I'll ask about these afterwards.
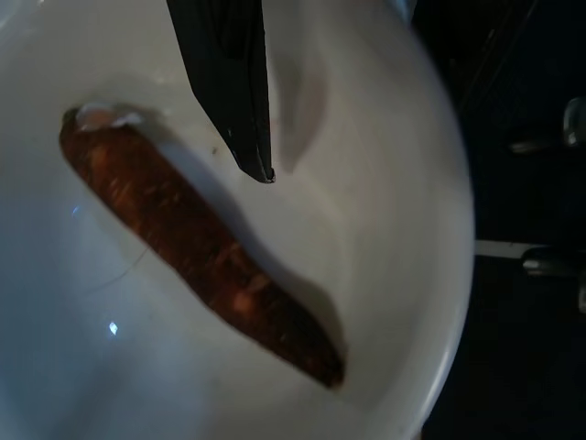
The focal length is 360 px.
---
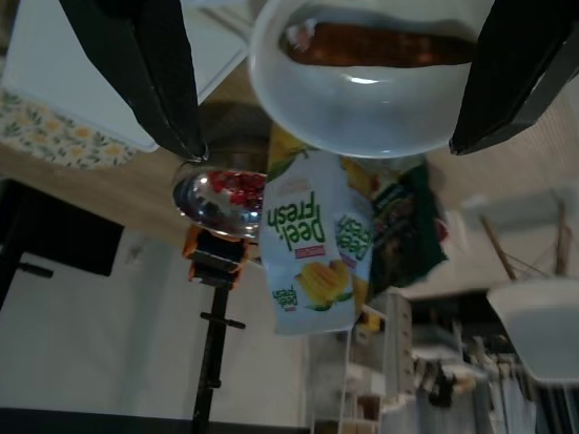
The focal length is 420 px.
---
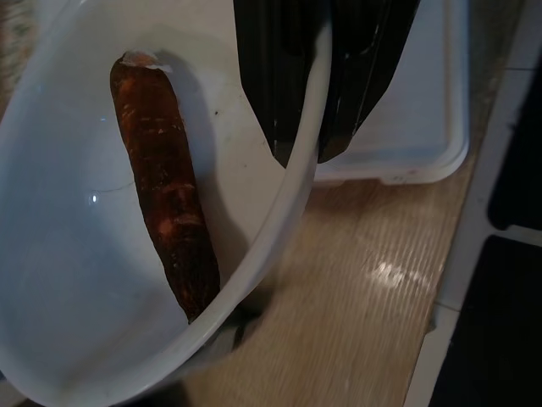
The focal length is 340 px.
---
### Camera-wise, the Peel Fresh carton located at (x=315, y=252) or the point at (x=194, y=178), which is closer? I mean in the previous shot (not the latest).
Peel Fresh carton located at (x=315, y=252)

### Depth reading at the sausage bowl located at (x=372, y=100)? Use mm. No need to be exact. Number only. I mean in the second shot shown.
320

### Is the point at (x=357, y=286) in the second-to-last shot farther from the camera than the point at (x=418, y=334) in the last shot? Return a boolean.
true

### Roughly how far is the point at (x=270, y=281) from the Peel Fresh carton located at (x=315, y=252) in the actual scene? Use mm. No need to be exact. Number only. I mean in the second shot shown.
49

